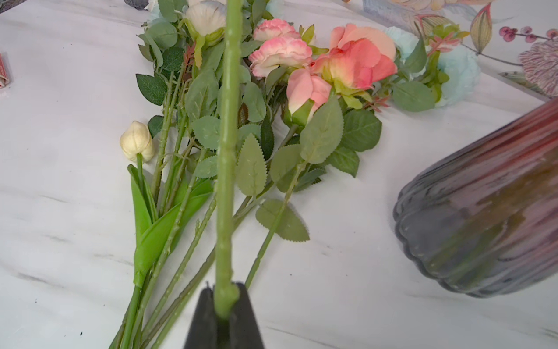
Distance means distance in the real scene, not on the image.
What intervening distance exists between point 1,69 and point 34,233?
236 millimetres

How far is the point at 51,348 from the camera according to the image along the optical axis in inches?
8.65

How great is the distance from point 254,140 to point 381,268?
15.8 centimetres

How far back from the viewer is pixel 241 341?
0.08 m

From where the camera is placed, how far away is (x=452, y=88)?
1.212 ft

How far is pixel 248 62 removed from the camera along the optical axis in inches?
13.42

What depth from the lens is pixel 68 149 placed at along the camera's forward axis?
0.29 metres

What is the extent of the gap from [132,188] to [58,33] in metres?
0.31

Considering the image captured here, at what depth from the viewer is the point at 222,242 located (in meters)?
0.10

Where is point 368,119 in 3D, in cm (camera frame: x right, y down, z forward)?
(8.8, -5.5, 32.5)

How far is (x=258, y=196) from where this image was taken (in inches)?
11.51

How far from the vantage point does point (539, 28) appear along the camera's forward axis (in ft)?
1.40

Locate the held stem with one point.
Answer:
(227, 116)

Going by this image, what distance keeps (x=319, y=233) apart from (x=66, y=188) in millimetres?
265

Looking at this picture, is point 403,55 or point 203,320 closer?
point 203,320

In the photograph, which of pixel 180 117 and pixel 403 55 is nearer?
pixel 180 117

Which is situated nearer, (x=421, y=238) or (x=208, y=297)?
(x=208, y=297)

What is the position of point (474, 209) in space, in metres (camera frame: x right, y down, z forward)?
(0.130, 0.020, 0.241)
